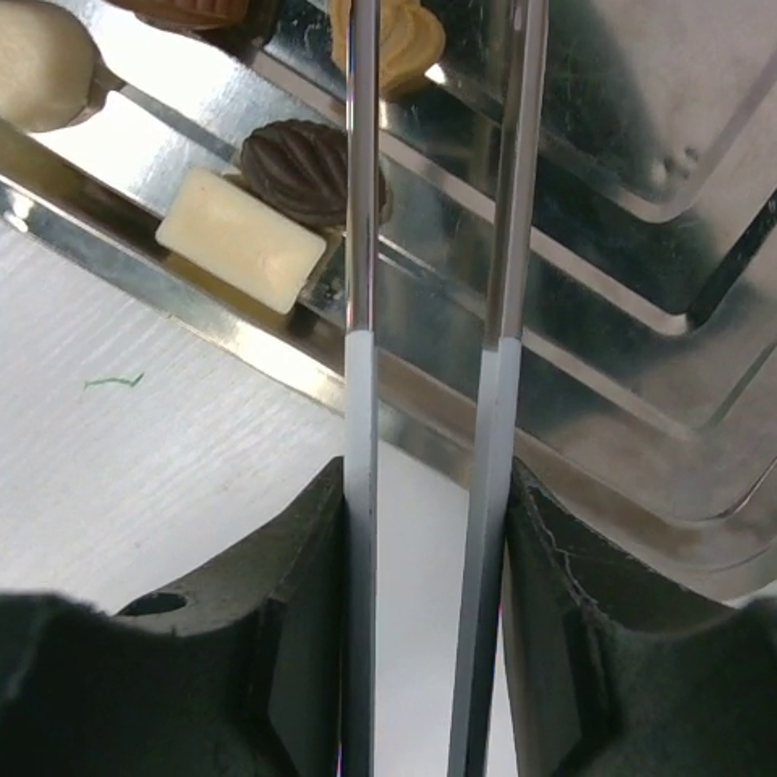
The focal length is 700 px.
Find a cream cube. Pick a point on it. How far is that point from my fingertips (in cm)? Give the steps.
Where the fingertips would meet: at (426, 469), depth ~ 15.0 cm
Cream cube: at (224, 230), depth ~ 16.6 cm
Forward = object depth - fingertip depth = 16.6 - 15.0 = 1.6 cm
Right of the fingertips ~ -4.8 cm
Down from the fingertips ~ -5.5 cm
Total distance = sqrt(forward**2 + right**2 + down**2) = sqrt(1.6**2 + (-4.8)**2 + (-5.5)**2) = 7.5 cm
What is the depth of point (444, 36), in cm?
15.8
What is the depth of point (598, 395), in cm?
19.4
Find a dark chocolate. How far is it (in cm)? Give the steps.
Location: (292, 149)
Opposite edges: (293, 120), (293, 219)
Span in pixels = 219 - 120 = 99 px
Real span ~ 2.3 cm
Distance = focal length * real span / span in pixels = 700 * 2.3 / 99 = 16.3 cm
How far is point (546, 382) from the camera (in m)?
0.19
